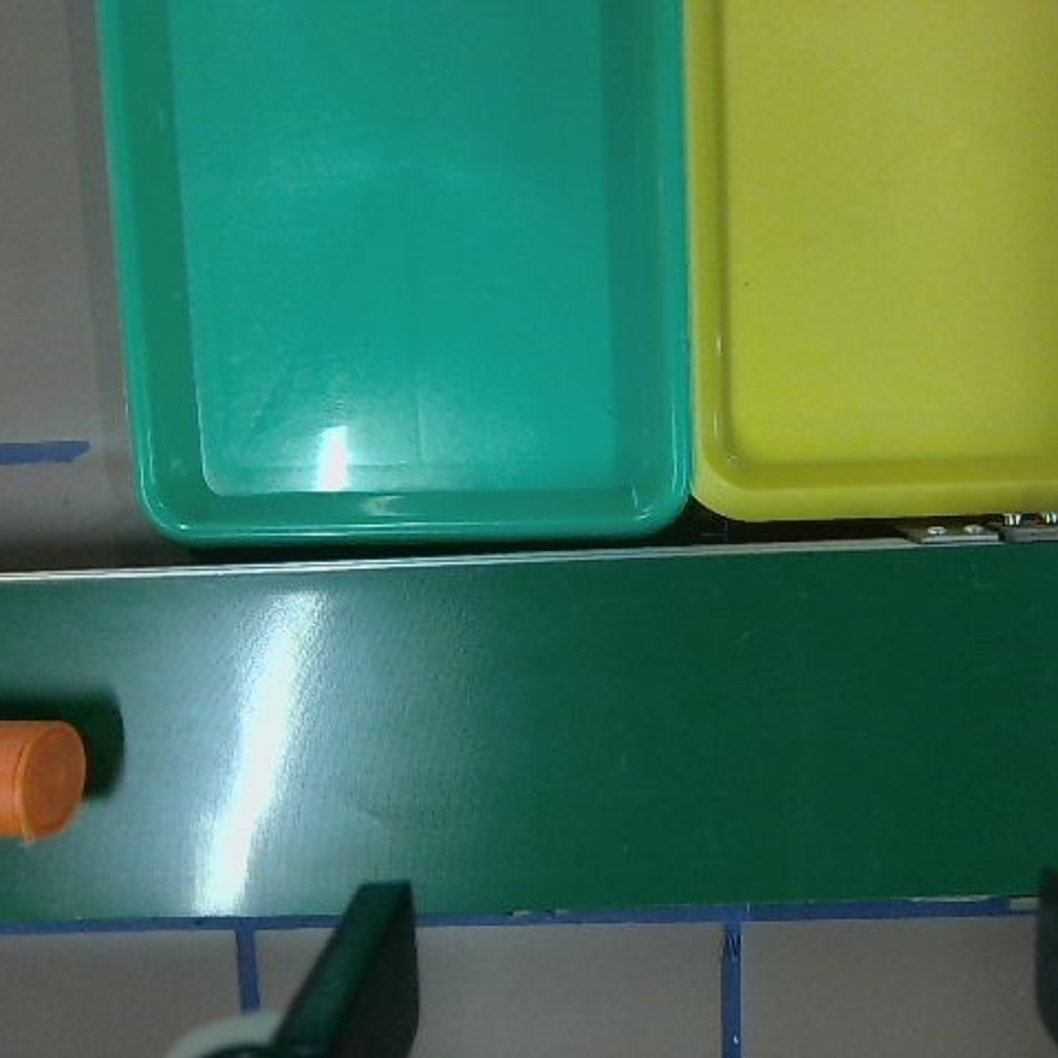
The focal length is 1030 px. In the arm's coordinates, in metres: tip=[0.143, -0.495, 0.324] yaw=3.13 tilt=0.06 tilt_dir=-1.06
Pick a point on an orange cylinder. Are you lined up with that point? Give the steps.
Orange cylinder: pixel (9, 776)
Spot straight below the gripper: (693, 630)
Error right in the picture: about -0.272 m
Error up in the picture: about -0.050 m
Picture right, in the arm's axes = (cos(yaw), sin(yaw)) = (cos(3.13), sin(3.13)) = (-1.000, 0.012)
Picture up, in the arm's axes = (-sin(yaw), cos(yaw)) = (-0.012, -1.000)
Move = error right * picture right + error up * picture up = -0.272 * (-1.000, 0.012) + (-0.050) * (-0.012, -1.000) = (0.273, 0.047) m
Goal = tip + move = (0.143, -0.495) + (0.273, 0.047) = (0.416, -0.448) m
Length of the move = sqrt(0.273^2 + 0.047^2) = 0.277 m
Lined up (within 0.02 m)? 0.277 >= 0.02, so no
